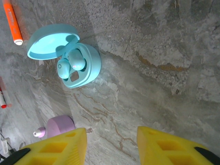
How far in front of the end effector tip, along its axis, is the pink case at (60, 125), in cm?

6.0

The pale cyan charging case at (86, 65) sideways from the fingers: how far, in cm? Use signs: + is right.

-2.4

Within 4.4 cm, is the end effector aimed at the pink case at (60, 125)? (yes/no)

No.

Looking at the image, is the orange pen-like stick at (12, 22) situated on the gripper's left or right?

left

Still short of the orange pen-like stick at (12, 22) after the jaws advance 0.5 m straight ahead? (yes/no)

No.

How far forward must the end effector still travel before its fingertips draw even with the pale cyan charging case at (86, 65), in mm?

53

